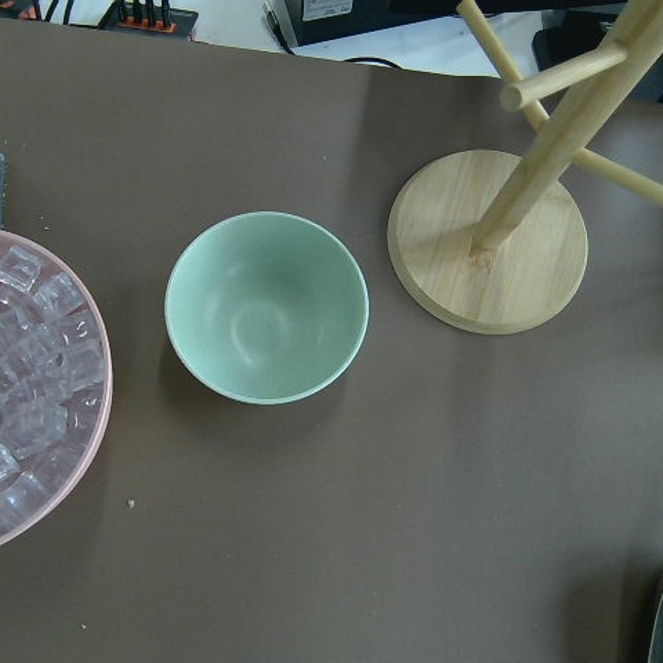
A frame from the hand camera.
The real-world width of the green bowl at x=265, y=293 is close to 13.3 cm.
